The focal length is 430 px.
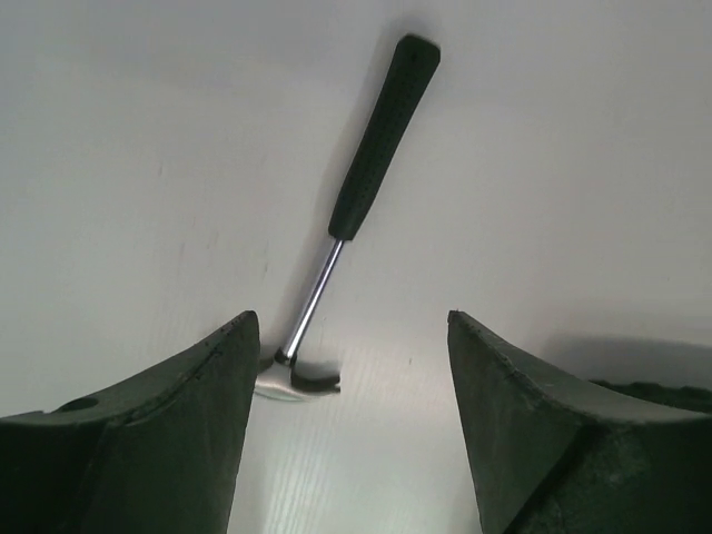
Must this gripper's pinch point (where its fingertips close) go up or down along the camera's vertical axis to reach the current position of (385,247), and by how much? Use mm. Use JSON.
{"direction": "up", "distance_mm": 30}

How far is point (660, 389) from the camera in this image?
0.835 ft

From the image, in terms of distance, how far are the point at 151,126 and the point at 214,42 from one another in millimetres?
55

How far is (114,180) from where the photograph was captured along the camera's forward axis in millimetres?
238

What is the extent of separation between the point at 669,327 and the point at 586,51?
6.68 inches

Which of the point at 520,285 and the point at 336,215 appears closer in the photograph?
the point at 336,215

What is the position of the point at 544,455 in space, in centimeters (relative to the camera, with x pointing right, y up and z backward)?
(3.1, -3.1, -7.2)

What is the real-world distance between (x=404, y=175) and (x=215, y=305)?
0.440 ft

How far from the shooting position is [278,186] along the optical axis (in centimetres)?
23.8

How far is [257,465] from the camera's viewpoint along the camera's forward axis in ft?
0.958

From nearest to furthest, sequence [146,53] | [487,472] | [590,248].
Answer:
[487,472]
[146,53]
[590,248]

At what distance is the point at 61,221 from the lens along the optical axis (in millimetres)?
244

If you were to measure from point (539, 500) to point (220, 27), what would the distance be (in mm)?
237

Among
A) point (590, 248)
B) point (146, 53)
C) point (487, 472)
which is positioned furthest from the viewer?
point (590, 248)

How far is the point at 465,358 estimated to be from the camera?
0.408 feet

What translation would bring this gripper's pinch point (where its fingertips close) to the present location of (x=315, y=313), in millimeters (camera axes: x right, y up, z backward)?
(-24, -9, -111)

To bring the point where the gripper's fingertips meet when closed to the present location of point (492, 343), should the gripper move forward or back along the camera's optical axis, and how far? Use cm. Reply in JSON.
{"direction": "back", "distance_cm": 3.9}

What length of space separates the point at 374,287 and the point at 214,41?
0.155m

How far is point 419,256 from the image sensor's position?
0.249 meters

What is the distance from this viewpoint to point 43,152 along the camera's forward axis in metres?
0.233

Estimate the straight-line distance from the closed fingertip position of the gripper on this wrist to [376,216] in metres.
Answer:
0.105

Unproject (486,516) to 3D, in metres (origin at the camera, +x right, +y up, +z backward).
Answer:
(0.031, -0.061, -0.105)

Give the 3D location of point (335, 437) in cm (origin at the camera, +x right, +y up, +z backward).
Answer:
(-1.6, -11.2, -28.5)

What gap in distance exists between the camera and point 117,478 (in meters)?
0.062

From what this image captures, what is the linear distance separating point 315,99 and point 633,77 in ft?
0.542

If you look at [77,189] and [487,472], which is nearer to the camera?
[487,472]
